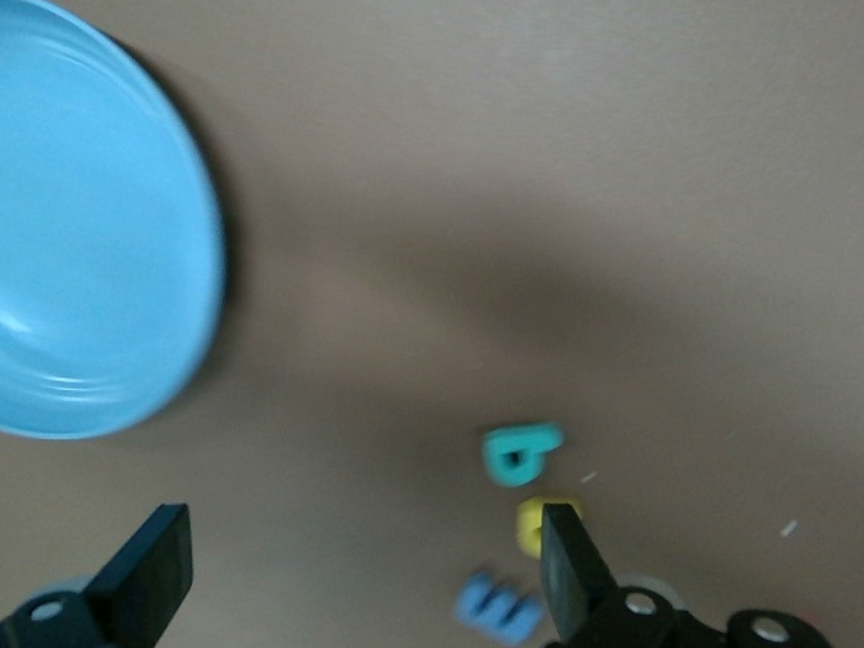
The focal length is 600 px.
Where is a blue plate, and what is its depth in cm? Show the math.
Location: (68, 238)
Opposite edges: (66, 13), (66, 438)
Size in pixels = 438 − 13 = 425 px
Real size ≈ 18.9 cm
Distance = focal length × real size ÷ size in pixels = 600 × 18.9 ÷ 425 = 26.7 cm
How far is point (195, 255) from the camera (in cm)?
25.2
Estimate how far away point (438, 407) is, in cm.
27.2
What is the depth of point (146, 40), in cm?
25.0
